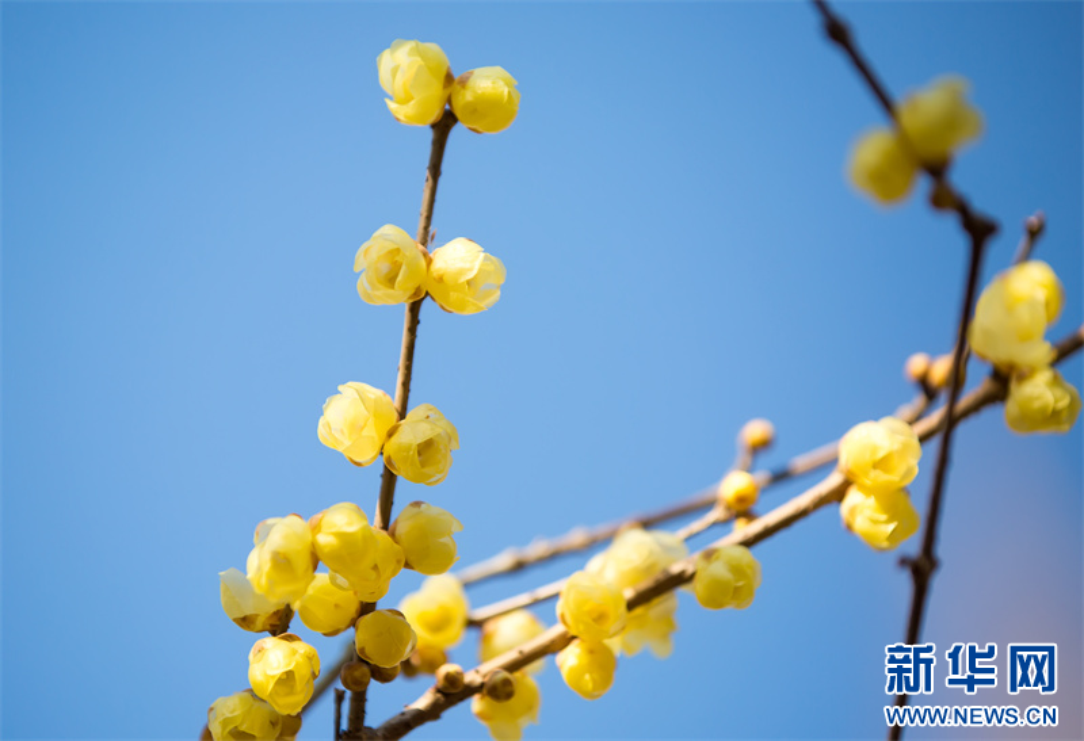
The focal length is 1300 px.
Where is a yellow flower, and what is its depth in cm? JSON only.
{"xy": [1016, 317], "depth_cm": 31.0}
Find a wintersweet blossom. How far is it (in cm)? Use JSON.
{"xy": [880, 516], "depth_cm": 30.1}
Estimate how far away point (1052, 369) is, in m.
0.32
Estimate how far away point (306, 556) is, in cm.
25.9
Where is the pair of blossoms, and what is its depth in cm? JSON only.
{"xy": [441, 88], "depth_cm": 27.2}
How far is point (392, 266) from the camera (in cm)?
25.9
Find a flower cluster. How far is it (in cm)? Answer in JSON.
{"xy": [427, 272], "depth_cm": 26.2}
